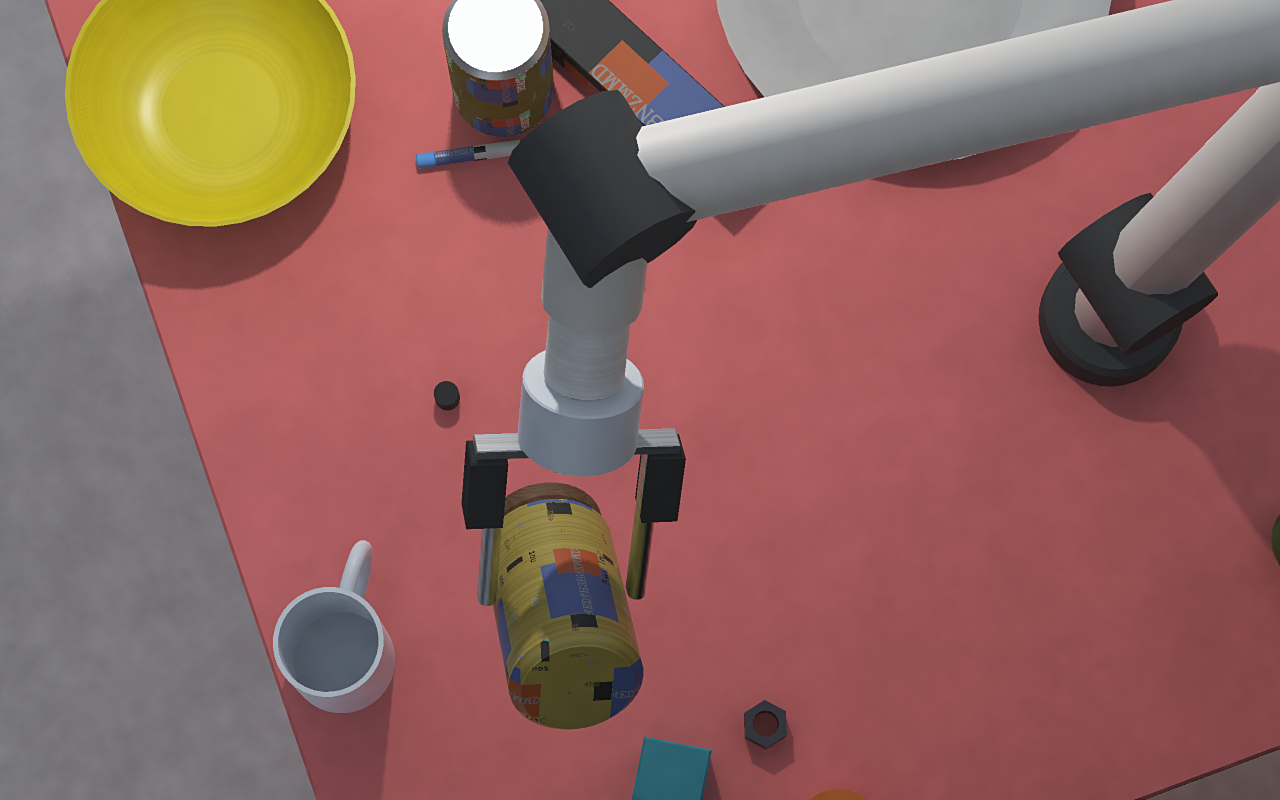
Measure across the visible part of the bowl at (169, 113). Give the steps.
Actual size ≈ 18.0 cm
Opposite edges: (67, 113), (351, 113)
Size in pixels = 351 − 67 = 284 px
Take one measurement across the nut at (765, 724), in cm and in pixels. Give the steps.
Actual size ≈ 3.0 cm
Opposite edges: (765, 700), (765, 749)
Size in pixels = 749 − 700 = 49 px
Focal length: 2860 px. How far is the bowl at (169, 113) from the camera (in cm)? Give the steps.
Distance from the camera = focal length × actual size / size in pixels = 2860 × 18.0 / 284 = 181.3 cm
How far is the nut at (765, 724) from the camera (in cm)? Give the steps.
Distance from the camera = focal length × actual size / size in pixels = 2860 × 3.0 / 49 = 175.1 cm
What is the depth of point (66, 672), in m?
2.685
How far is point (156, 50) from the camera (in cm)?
187.0
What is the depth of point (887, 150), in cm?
139.8
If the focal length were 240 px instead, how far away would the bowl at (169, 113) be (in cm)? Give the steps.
Distance from the camera = focal length × actual size / size in pixels = 240 × 18.0 / 284 = 15.2 cm
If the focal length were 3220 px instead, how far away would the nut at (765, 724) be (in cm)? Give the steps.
Distance from the camera = focal length × actual size / size in pixels = 3220 × 3.0 / 49 = 197.1 cm
